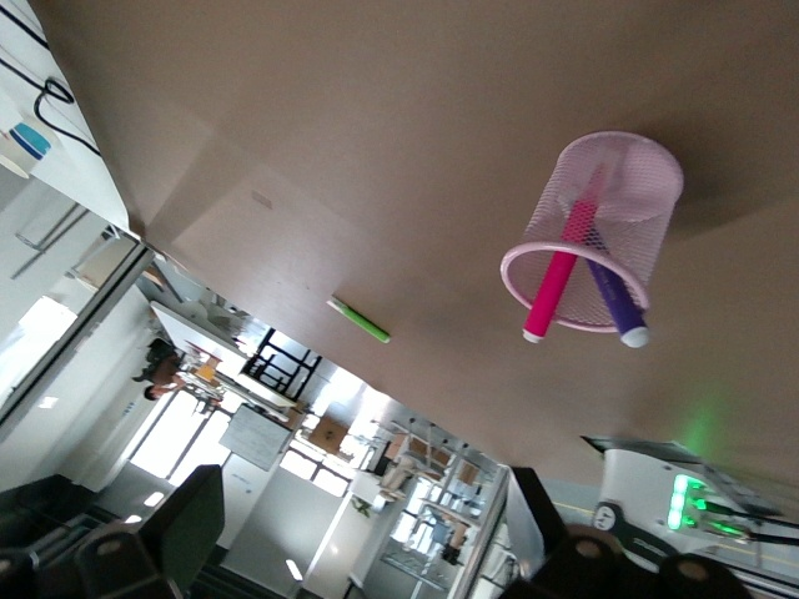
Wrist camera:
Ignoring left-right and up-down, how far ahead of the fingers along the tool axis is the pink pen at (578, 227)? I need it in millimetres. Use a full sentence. The remaining forward travel before the fingers are even with the pink pen at (578, 227) is 126mm.
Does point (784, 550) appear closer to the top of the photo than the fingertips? No.
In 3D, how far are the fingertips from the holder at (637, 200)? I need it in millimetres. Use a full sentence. Measured at the fingertips, my distance to the holder at (637, 200) is 231mm.
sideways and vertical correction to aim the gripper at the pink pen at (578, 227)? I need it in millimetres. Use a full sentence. Aligning the claw with the pink pen at (578, 227) in the tool frame takes 114mm right and 88mm up.
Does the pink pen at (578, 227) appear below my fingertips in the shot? No.
